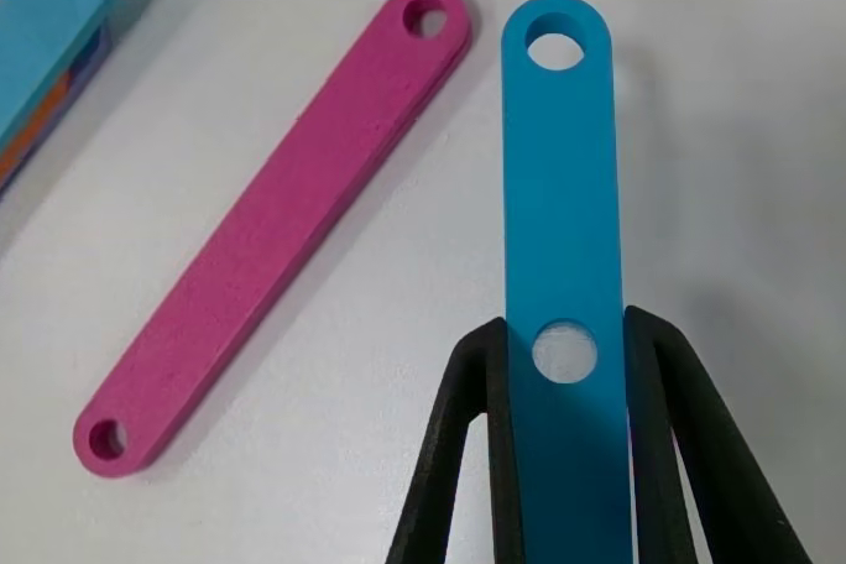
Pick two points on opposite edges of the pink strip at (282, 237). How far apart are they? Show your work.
True size ≈ 1.9 cm
Edges: (237, 202), (308, 257)
Size in the image = √((308 - 237)² + (257 - 202)²) = 90 px
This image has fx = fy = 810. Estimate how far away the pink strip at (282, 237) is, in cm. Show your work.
Depth = focal length · true size / size in the image = 810 · 1.9 / 90 = 17.1 cm
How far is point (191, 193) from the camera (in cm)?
17.8
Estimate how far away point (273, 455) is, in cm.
17.4
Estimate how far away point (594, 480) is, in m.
0.13
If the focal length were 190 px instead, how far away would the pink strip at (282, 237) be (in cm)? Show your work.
Depth = focal length · true size / size in the image = 190 · 1.9 / 90 = 4.0 cm
